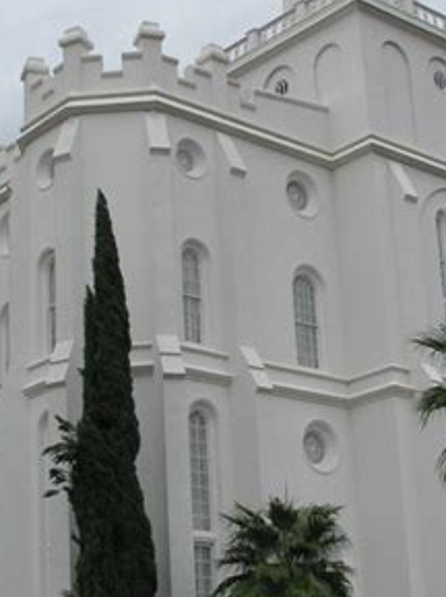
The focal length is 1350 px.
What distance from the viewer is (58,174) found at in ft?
106

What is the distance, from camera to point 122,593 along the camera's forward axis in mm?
25557

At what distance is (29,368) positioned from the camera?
31.4 meters

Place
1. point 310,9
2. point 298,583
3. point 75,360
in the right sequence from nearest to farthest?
1. point 298,583
2. point 75,360
3. point 310,9

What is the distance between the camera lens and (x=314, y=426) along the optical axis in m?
33.0

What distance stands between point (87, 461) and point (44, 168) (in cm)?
972

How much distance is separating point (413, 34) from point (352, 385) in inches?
423

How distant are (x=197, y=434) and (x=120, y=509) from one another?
188 inches

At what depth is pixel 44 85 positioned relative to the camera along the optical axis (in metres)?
33.6

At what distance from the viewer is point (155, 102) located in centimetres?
3230

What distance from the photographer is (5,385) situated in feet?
103

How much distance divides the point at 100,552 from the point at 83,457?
6.16 ft

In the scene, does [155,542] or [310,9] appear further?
[310,9]

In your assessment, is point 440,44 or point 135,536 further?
point 440,44

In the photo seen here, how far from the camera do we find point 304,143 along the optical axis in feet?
117

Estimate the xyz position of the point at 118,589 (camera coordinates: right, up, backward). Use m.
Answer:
(-1.97, -5.51, -25.54)

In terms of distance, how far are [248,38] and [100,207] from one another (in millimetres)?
13086

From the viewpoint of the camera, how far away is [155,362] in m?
29.7

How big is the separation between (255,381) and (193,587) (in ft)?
16.6

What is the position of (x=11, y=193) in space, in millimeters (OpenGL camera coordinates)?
(-5665, 2818, -36239)

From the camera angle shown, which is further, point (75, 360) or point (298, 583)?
point (75, 360)

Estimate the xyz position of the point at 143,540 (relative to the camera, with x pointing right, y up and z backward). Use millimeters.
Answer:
(-1545, -4697, -26250)

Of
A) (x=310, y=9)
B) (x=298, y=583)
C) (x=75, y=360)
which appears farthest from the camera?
(x=310, y=9)
